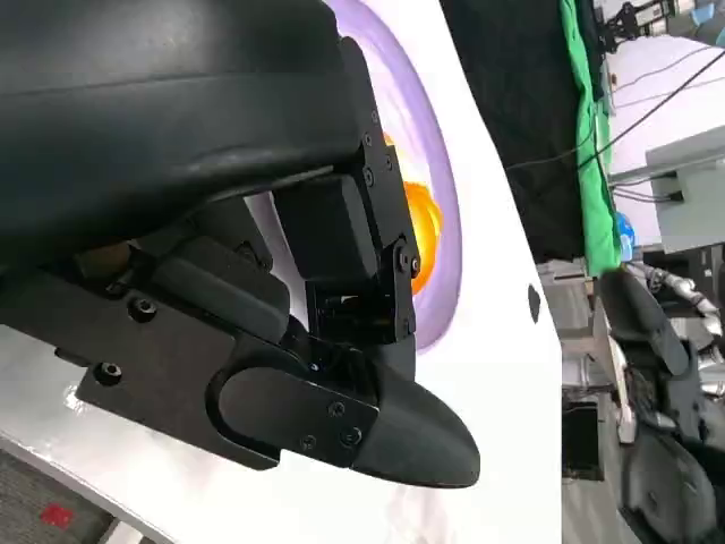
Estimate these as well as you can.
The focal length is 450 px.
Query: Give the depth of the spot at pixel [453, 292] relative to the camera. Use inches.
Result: 12.7 inches
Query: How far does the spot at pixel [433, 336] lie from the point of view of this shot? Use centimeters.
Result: 29.1 centimeters
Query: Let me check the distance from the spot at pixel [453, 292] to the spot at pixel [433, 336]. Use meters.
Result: 0.046 meters
